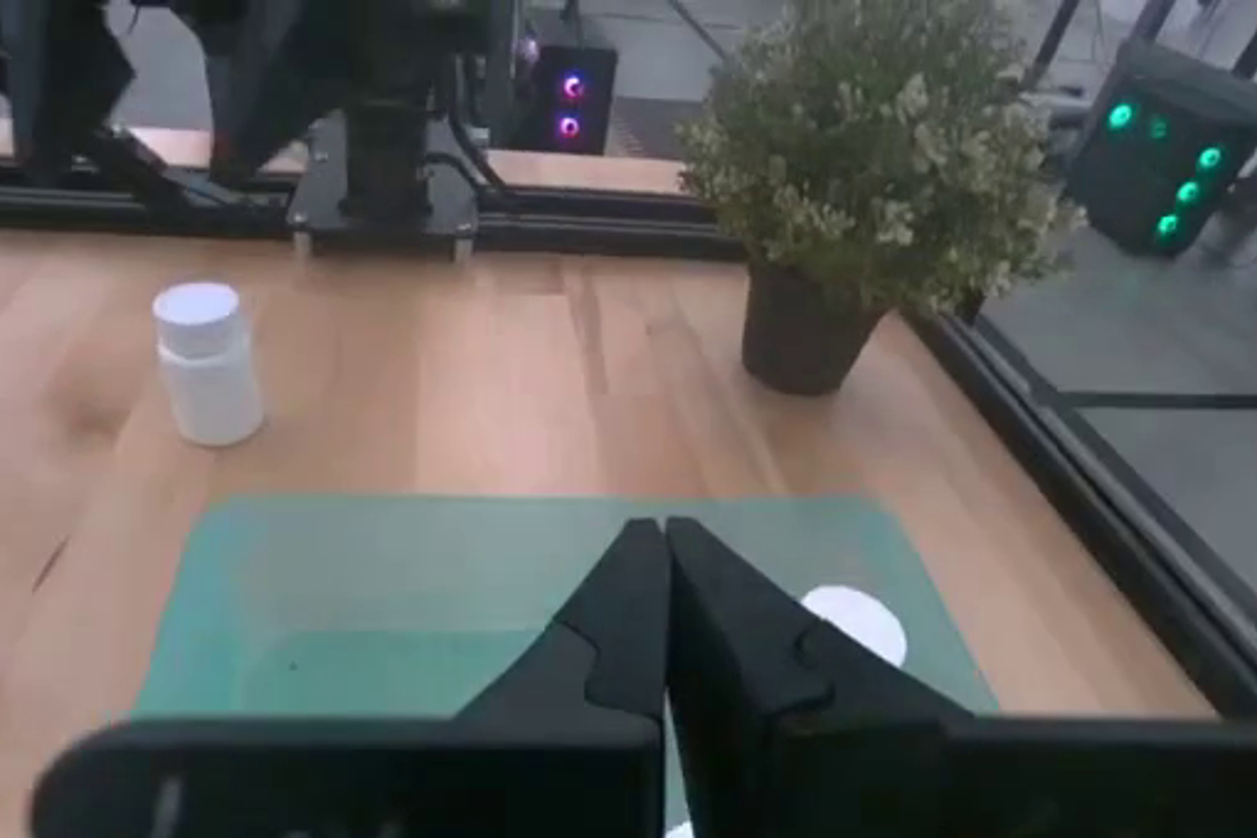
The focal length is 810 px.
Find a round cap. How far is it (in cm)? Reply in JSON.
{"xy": [198, 319], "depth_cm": 35.0}
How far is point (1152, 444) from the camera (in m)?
2.067
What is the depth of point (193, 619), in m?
0.252
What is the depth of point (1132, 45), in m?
3.344
